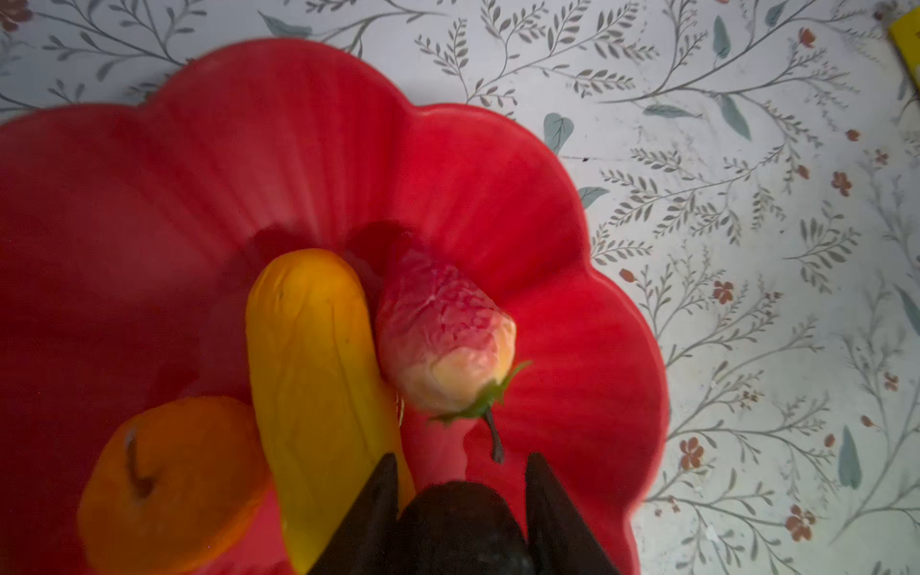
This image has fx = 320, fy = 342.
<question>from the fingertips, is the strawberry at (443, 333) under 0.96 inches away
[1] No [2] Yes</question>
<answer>[1] No</answer>
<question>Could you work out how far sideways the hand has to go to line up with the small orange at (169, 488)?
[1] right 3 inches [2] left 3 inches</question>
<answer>[2] left 3 inches</answer>
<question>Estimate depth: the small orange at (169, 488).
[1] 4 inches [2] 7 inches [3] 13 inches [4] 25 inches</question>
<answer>[1] 4 inches</answer>
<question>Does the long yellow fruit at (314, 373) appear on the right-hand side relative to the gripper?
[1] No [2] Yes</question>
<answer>[1] No</answer>
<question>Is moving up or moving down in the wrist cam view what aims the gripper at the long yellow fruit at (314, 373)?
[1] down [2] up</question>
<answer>[2] up</answer>
